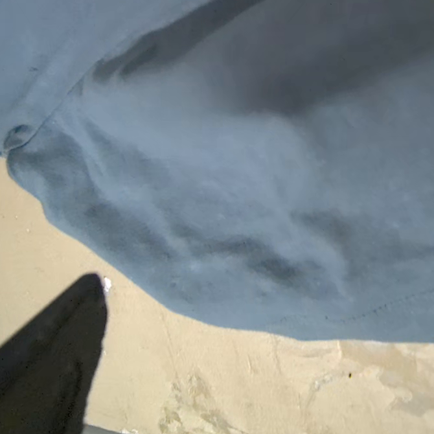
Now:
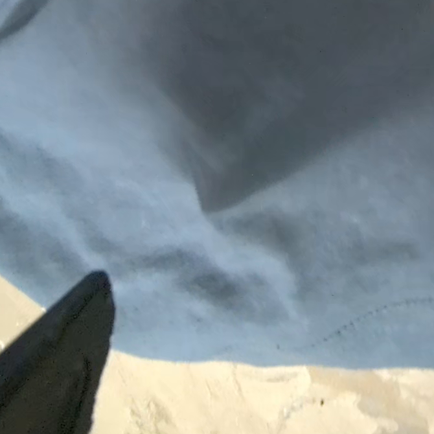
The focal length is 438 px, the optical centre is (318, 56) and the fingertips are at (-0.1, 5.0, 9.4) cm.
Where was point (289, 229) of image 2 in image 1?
[345, 227]
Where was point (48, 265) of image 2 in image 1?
[137, 245]
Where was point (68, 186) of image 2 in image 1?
[159, 182]
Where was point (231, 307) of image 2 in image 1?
[291, 285]
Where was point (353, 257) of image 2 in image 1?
[392, 254]
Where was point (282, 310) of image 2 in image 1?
[334, 289]
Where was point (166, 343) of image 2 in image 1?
[234, 312]
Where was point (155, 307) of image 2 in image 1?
[226, 283]
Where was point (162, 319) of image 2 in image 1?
[232, 293]
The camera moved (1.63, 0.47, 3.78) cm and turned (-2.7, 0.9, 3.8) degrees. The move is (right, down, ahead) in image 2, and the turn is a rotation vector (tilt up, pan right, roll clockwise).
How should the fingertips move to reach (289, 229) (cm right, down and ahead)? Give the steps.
Same point in image 1: (345, 227)
Lens distortion: small
Corrected for the turn = (345, 227) rotated by (2.7, -0.9, -3.8) degrees = (348, 202)
Disparity in x = 348 - 289 = 59 px
Pixels from centre = 348 - 318 = 30 px
Depth = (focal length * move right - pixels from centre * move ahead) / disparity = (438 * 1.63 - 30 * 3.78) / 59 = (713.94 - 113.4) / 59 = 600.54 / 59 = 10.2 cm
Right of the camera: about -0.7 cm
Down from the camera: about 3.8 cm
From the fingertips = (right, down, depth) - fingertips = (-0.7, 3.8, 10.2) - (-0.1, 5.0, 9.4) = (-0.6, -1.2, 0.8) cm
Between the fingers? maybe
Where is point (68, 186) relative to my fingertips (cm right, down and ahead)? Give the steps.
Same point in image 1: (159, 182)
Lens distortion: small
Corrected for the turn = (159, 182) rotated by (2.7, -0.9, -3.8) degrees = (161, 171)
Disparity in x = 161 - 68 = 93 px
Pixels from centre = 161 - 318 = -157 px
Depth = (focal length * move right - pixels from centre * move ahead) / disparity = (438 * 1.63 - (-157) * 3.78) / 93 = (713.94 - (-593.46)) / 93 = 1307.4 / 93 = 14.1 cm
Right of the camera: about -8.1 cm
Down from the camera: about 3.9 cm
From the fingertips = (right, down, depth) - fingertips = (-8.1, 3.9, 14.1) - (-0.1, 5.0, 9.4) = (-8.0, -1.1, 4.7) cm
Between the fingers? no
